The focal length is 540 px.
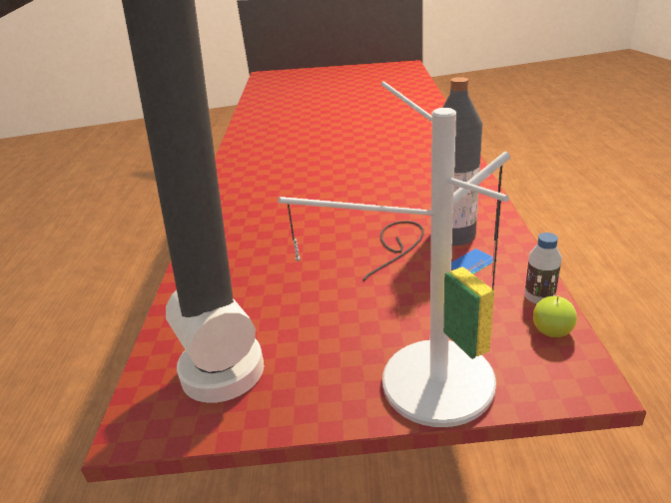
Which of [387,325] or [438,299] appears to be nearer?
[438,299]

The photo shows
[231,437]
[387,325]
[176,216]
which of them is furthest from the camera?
[387,325]

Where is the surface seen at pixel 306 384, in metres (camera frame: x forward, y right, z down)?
(0.781, -0.041, 0.190)

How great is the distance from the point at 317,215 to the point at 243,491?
71.1 centimetres

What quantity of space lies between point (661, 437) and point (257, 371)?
1152 mm

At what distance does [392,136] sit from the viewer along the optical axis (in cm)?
158.0

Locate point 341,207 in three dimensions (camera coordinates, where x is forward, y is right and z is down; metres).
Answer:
(0.543, 0.007, -0.044)

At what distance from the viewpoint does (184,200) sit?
2.091ft

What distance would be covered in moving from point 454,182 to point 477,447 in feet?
3.399

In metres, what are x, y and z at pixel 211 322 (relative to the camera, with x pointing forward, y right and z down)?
(0.706, -0.157, 0.091)

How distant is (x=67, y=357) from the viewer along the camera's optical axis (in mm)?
1847

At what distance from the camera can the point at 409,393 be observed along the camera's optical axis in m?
0.729

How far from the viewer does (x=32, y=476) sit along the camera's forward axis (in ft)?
4.803

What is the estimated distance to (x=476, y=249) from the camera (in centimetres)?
103.6

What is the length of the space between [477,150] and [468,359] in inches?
15.51

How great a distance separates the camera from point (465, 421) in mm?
689

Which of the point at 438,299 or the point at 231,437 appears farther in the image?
the point at 231,437

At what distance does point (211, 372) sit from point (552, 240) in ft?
1.800

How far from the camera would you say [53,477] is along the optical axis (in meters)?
1.454

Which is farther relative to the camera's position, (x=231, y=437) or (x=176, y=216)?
(x=231, y=437)

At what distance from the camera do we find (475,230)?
3.488ft

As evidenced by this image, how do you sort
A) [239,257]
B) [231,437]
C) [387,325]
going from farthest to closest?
[239,257] → [387,325] → [231,437]

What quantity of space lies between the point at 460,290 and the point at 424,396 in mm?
209
